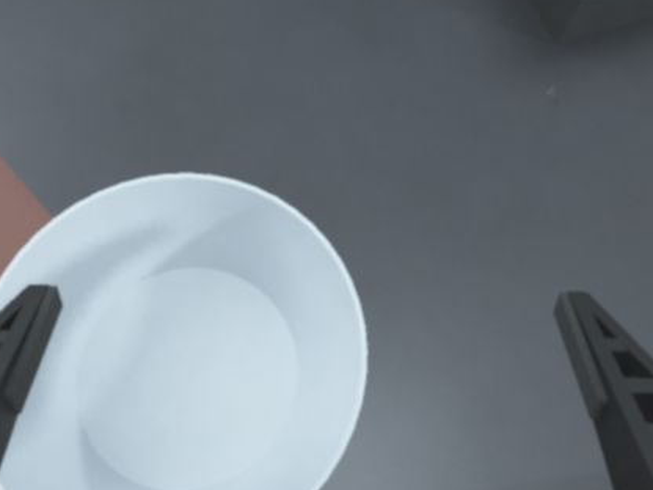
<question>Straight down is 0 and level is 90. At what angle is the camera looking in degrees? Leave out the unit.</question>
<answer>20</answer>
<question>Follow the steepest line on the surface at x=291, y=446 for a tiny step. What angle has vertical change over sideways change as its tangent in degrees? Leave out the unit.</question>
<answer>63</answer>
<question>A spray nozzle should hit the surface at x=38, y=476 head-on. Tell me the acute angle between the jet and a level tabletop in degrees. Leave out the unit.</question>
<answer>25</answer>
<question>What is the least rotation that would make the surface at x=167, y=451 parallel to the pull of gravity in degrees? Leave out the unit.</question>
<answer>90</answer>
